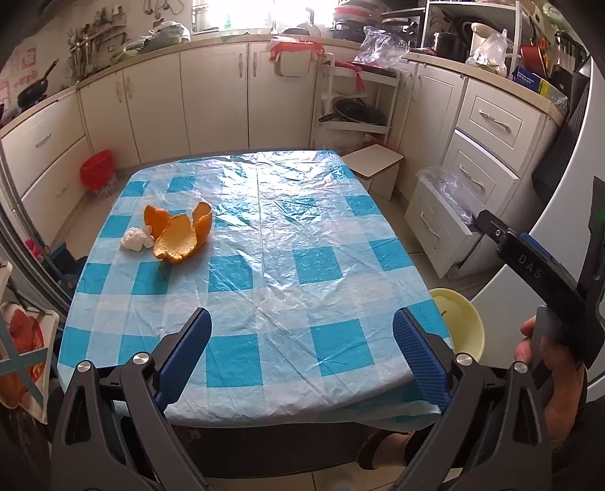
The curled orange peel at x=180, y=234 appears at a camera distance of 30cm.
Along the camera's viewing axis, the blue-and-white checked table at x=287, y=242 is 32cm out.
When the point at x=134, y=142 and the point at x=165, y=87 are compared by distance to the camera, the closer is the point at x=165, y=87.
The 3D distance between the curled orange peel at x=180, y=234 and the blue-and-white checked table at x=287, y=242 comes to 15cm.
